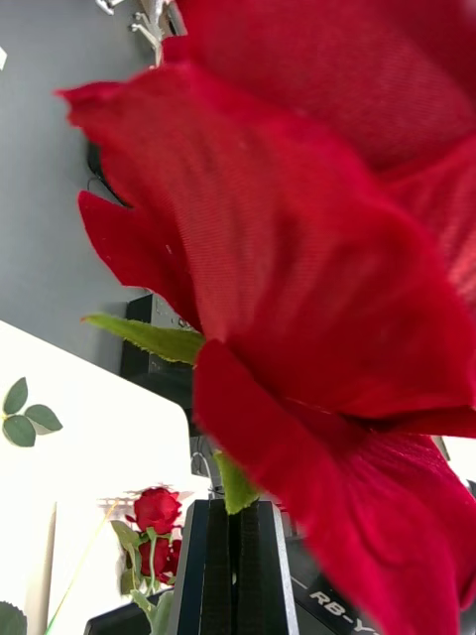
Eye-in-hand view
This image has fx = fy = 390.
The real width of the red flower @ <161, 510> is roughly 7.3 centimetres.
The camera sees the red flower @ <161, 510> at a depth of 60.0 centimetres.
